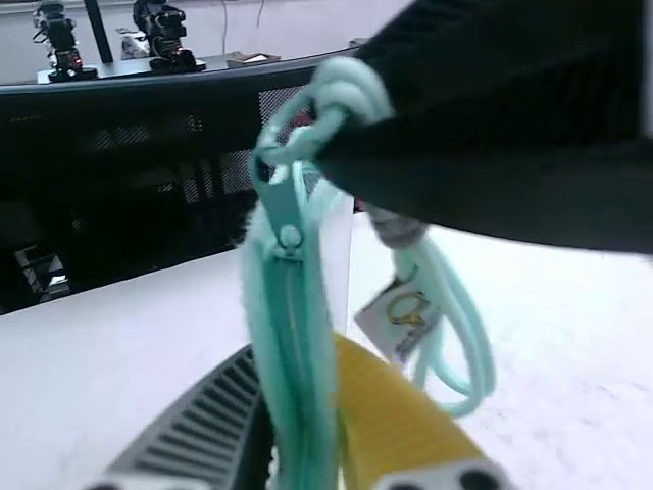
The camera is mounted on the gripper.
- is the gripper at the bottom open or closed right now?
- it's closed on the mint-green item.
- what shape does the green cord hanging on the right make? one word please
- loop
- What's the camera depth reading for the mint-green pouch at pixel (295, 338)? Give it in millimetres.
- 109 mm
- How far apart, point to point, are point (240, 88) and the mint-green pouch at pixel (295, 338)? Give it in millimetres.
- 441 mm
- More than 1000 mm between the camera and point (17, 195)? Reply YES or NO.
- NO
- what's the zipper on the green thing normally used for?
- opening and closing it
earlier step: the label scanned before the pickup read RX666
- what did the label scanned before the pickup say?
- the label read RX666.
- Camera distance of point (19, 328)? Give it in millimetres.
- 418 mm
